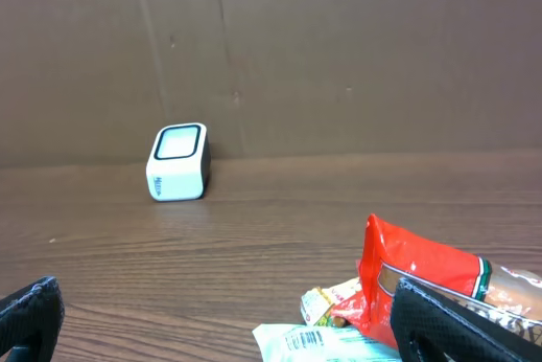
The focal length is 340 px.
Is the packet located at x=503, y=293 left or right of the gripper, and by how much? Reply in plain English.
Roughly 14.8 centimetres right.
Tell me whether the hand should shift up or down, as the wrist camera sees it, to point at the barcode. Reply in plain English.
The answer is down.
Relative to the hand, does the barcode fall on the left or right? Reply in plain English.
Right, I think.
